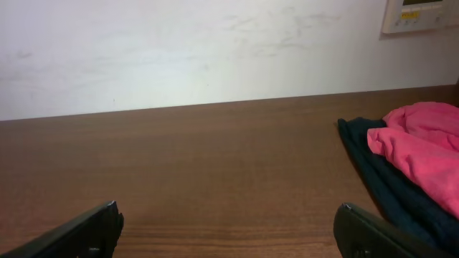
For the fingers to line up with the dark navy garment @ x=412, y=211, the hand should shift 8.3 in right.
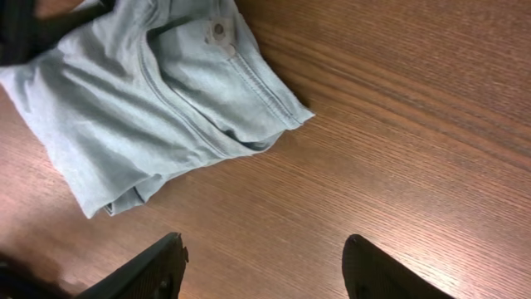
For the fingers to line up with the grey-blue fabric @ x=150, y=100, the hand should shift 4.3 in left.
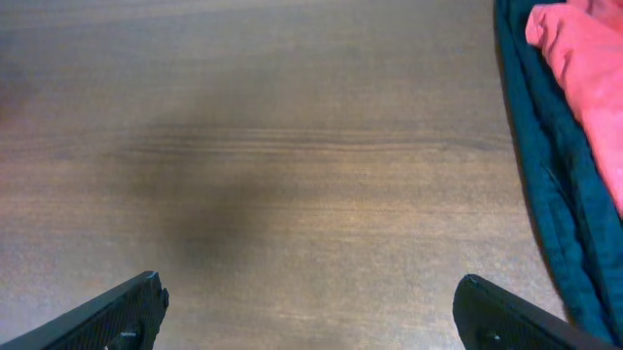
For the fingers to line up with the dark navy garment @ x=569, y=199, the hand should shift 9.5 in right.
